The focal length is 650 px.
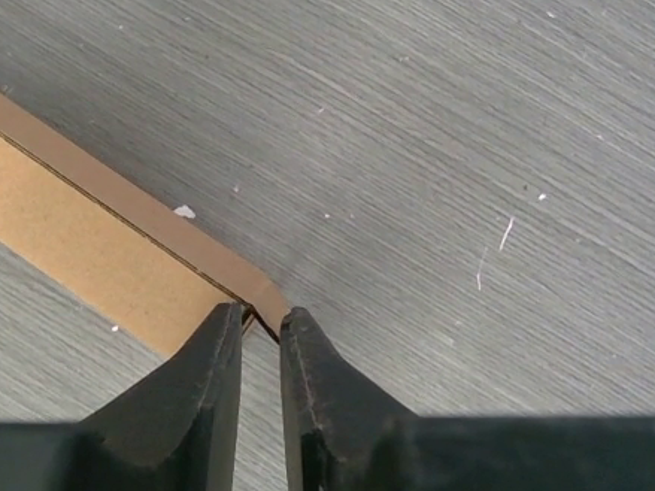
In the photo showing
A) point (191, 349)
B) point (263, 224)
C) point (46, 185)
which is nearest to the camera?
point (191, 349)

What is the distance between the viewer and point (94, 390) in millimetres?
292

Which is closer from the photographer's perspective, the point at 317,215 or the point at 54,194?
the point at 54,194

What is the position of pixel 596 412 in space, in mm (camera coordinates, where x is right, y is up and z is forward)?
(124, -78, 311)

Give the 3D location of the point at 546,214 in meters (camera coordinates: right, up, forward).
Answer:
(0.104, 0.015, 0.318)

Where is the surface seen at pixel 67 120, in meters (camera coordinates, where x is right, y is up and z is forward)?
(-0.126, 0.061, 0.302)

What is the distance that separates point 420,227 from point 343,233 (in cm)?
3.6

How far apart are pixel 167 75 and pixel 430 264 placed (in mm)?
156

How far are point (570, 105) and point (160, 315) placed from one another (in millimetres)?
242

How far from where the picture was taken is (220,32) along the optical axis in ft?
1.02

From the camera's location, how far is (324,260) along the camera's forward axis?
30.7cm

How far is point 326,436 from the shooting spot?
0.07 meters

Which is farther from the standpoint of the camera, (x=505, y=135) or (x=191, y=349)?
(x=505, y=135)

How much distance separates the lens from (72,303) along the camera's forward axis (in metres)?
0.29

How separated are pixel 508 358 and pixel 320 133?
138 millimetres

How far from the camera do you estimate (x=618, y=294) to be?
31.7 centimetres

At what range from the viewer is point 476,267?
313 mm

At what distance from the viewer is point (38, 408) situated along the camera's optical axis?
11.38 inches

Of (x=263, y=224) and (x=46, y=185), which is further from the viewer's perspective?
(x=263, y=224)

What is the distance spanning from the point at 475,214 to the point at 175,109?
0.500 ft

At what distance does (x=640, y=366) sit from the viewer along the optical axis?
315 mm

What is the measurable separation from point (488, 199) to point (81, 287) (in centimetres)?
20.9

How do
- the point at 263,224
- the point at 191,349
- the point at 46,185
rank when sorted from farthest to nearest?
the point at 263,224, the point at 46,185, the point at 191,349
